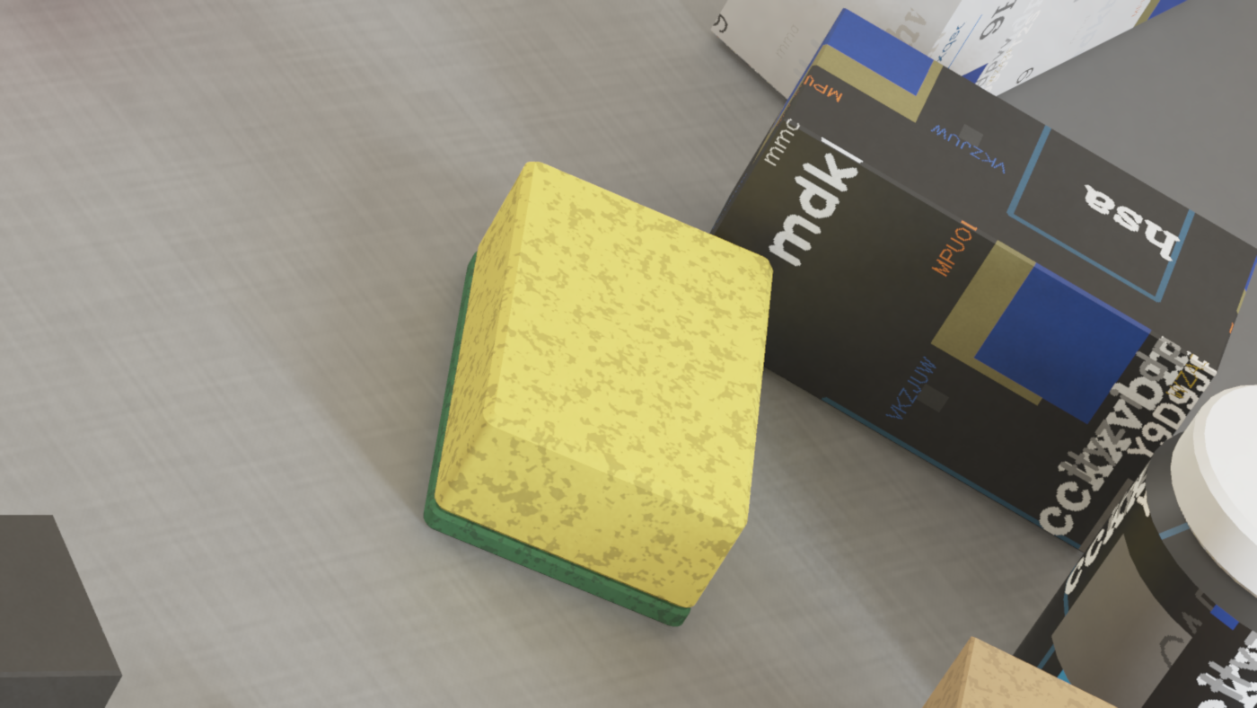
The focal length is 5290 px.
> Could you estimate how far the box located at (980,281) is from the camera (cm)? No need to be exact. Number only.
134
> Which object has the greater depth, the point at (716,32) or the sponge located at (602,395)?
point at (716,32)
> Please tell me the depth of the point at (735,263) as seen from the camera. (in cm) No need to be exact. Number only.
133
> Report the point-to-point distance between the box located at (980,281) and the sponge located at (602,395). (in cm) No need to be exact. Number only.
12
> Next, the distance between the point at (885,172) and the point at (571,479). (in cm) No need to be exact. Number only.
13
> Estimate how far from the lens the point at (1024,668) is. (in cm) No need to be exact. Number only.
121
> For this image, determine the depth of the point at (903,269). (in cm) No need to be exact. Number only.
134
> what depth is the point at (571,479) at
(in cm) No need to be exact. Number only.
125
